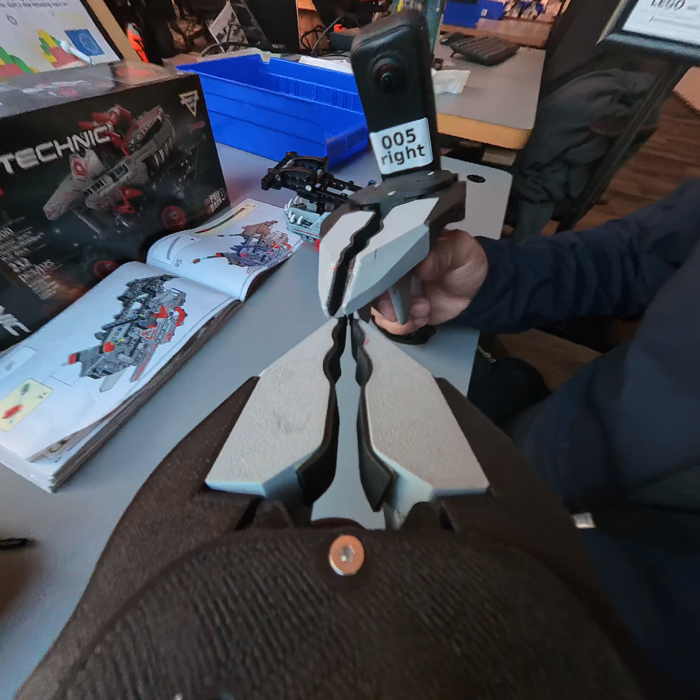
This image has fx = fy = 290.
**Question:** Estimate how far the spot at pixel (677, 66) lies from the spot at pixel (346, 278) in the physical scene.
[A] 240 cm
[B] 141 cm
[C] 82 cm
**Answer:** [C] 82 cm

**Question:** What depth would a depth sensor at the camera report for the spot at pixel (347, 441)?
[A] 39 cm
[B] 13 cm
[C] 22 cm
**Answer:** [C] 22 cm

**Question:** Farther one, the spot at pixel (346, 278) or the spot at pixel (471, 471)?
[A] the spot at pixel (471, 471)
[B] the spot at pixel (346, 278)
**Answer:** [B] the spot at pixel (346, 278)

